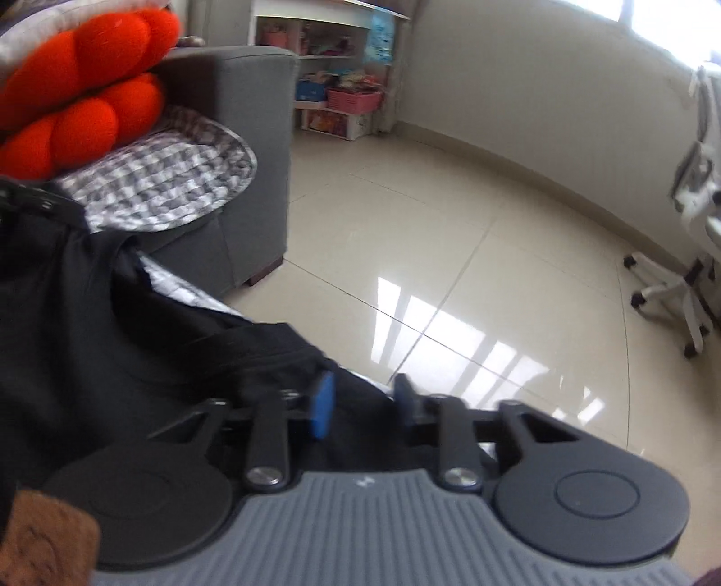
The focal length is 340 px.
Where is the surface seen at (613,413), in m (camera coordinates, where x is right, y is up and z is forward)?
(0.648, -0.290, 0.643)

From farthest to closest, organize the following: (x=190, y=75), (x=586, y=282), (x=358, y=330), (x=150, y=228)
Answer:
(x=586, y=282) → (x=358, y=330) → (x=190, y=75) → (x=150, y=228)

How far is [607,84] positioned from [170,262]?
192.2 centimetres

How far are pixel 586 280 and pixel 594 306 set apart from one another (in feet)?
0.488

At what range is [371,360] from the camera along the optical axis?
695 millimetres

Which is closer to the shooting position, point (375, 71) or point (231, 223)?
point (231, 223)

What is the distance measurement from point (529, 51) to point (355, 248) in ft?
4.681

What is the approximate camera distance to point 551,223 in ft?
4.346

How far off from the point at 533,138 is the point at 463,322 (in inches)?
50.95

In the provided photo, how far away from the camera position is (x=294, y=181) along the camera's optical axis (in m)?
1.246

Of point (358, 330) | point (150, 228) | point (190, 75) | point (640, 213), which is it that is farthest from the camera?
point (640, 213)

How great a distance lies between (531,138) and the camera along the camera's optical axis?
4.805 feet

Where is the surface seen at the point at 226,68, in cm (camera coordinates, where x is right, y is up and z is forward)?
(-20.9, 35.9, 39.9)

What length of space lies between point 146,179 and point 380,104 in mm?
1636

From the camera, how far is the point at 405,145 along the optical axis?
172.9 cm

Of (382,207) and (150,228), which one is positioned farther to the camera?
(382,207)

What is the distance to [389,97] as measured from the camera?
1.614m

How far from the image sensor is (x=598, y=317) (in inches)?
35.41

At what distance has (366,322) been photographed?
0.770 m

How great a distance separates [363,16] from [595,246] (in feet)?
4.860

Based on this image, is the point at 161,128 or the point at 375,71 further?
the point at 375,71

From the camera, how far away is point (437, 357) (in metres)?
0.722

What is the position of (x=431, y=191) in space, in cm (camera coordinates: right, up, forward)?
(29.3, 45.1, 132.8)
